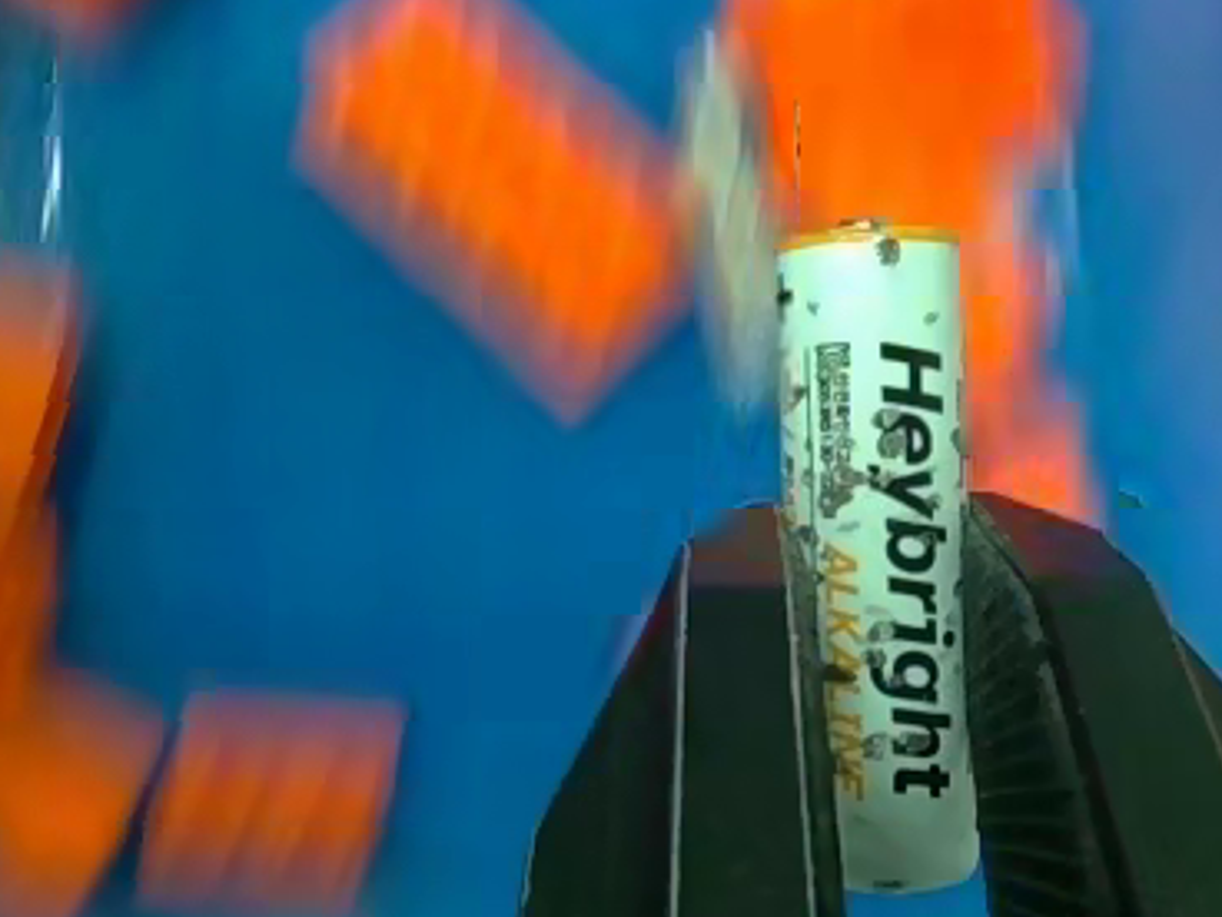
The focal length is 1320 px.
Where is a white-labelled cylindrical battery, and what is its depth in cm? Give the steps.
Location: (878, 556)
Edges: (866, 223), (888, 891)
Span in pixels = sqrt((888 - 866)**2 + (891 - 223)**2) = 668 px
Physical span ~ 4.6 cm
Depth = focal length * physical span / span in pixels = 1320 * 4.6 / 668 = 9.1 cm
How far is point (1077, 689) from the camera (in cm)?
6.9
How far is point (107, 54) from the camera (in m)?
0.192
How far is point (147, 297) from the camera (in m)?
0.191
